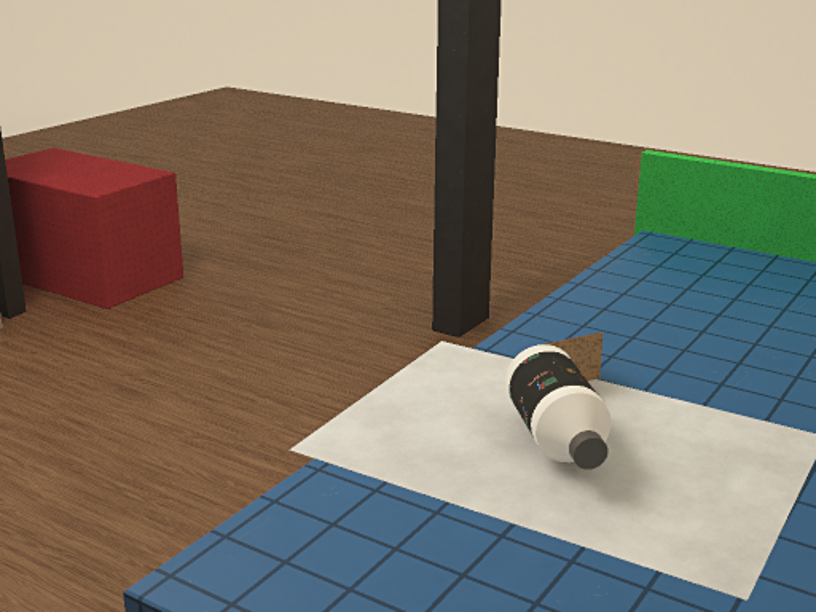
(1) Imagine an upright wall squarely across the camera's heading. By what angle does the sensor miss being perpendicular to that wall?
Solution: 68°
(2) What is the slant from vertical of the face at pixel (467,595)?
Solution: 90°
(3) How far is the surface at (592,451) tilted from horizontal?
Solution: 90°
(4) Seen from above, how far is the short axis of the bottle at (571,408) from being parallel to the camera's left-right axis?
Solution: 10°
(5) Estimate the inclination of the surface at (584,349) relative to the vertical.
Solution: 0°
